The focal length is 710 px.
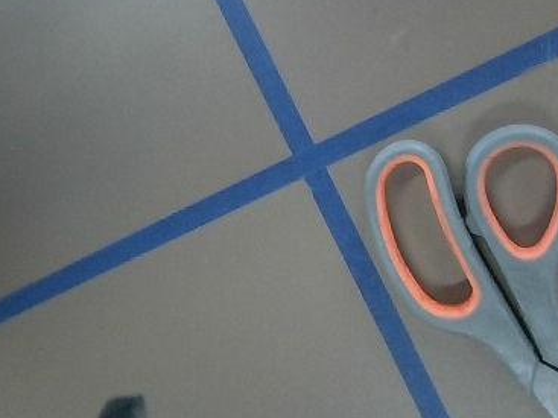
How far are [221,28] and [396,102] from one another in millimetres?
75

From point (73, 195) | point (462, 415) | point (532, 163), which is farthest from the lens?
point (73, 195)

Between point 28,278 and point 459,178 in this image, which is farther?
point 28,278

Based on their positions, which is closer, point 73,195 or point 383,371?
point 383,371

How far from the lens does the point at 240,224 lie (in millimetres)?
288

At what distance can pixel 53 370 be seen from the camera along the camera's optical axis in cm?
32.2

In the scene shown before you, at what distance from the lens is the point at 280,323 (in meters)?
0.291

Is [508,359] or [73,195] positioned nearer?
[508,359]

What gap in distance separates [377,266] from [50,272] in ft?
0.467

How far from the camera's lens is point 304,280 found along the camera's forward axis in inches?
11.23

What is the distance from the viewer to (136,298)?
1.003 ft

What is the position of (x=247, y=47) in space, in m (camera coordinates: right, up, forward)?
(-0.013, 0.063, 0.275)

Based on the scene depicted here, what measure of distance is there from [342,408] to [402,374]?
2.9 centimetres

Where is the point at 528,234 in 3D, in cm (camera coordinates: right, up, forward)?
(9.2, -1.0, 26.0)

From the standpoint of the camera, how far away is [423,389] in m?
0.282

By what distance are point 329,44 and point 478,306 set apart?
4.42 inches

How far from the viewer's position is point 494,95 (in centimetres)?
25.4

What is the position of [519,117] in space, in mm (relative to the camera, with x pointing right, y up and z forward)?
(88, 33, 254)

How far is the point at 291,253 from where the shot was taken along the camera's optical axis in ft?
0.934

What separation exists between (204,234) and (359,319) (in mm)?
71

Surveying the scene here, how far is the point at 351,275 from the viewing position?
0.919 feet

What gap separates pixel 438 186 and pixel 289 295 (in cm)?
7.6

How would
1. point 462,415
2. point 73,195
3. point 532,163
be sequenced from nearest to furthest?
1. point 532,163
2. point 462,415
3. point 73,195
